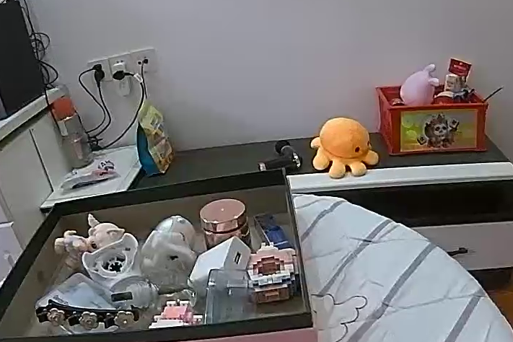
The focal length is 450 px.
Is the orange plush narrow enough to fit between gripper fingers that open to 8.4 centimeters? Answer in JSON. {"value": false}
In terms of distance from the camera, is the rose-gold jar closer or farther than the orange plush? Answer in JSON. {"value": "closer"}
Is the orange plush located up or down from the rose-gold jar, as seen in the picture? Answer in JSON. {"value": "up"}
